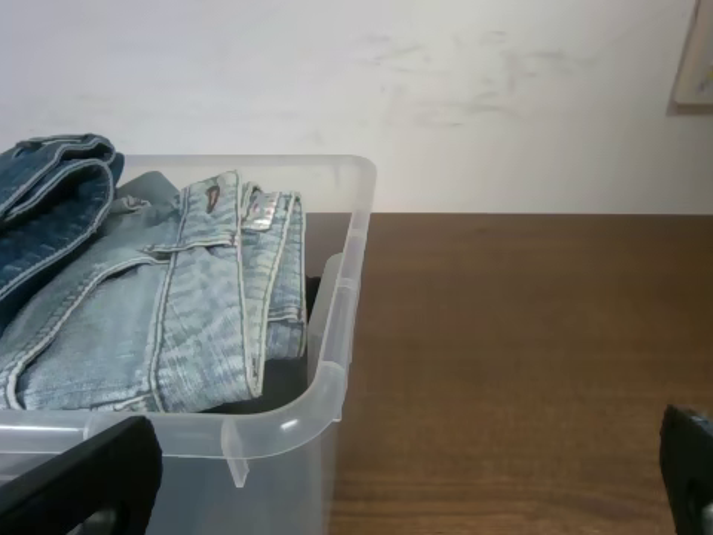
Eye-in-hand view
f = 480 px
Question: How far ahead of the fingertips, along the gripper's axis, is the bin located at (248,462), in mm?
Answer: 32 millimetres.

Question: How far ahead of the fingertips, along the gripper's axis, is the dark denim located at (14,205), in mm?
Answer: 171 millimetres.

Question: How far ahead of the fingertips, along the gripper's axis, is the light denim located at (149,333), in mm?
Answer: 109 millimetres.

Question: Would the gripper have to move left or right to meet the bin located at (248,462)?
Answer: Left.

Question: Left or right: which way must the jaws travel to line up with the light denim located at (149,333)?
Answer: Left.

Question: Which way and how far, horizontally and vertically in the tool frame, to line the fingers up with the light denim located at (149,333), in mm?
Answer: 107 millimetres to the left / 45 millimetres down.

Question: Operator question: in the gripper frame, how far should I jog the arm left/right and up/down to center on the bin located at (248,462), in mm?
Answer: 41 millimetres to the left / 40 millimetres down.

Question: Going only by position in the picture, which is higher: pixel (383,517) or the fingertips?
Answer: The fingertips.

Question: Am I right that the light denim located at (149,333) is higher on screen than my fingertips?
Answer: Yep.

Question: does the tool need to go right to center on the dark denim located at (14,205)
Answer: Nope.

